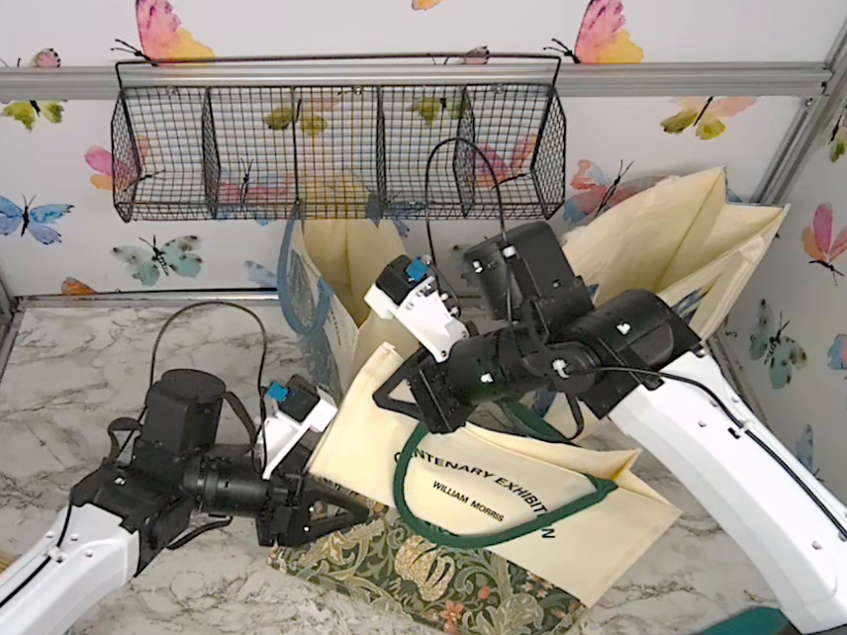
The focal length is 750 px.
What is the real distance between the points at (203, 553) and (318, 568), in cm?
27.3
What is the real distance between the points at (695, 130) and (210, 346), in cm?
77.3
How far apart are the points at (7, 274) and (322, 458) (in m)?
0.768
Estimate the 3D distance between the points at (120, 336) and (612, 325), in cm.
86.9
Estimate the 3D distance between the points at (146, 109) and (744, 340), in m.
0.974
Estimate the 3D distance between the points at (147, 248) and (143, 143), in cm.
23.9
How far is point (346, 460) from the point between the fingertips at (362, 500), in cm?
4.3
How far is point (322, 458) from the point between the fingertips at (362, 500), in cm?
5.8
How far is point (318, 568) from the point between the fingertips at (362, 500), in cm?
8.2
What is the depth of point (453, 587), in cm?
78.5
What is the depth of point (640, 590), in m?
0.920
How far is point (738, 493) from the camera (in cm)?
46.5
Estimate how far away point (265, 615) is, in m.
0.906
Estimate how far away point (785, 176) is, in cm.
105.0
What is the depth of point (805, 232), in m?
1.046
